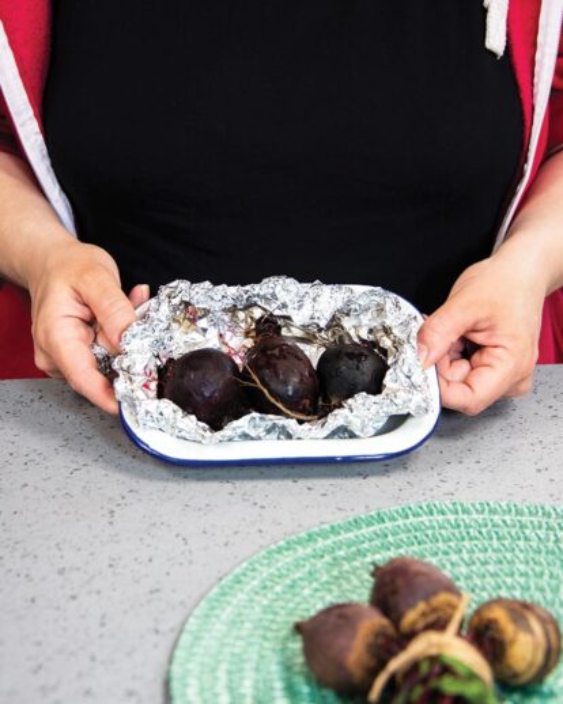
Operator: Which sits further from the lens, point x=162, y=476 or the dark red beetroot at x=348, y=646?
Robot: point x=162, y=476
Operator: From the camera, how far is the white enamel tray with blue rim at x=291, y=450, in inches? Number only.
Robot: 32.9
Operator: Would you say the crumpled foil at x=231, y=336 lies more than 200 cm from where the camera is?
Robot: No
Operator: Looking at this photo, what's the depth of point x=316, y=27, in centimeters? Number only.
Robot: 98.6
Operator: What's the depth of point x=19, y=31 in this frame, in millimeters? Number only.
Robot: 1005
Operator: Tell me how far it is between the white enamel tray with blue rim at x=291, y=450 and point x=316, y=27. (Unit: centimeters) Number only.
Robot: 30.9
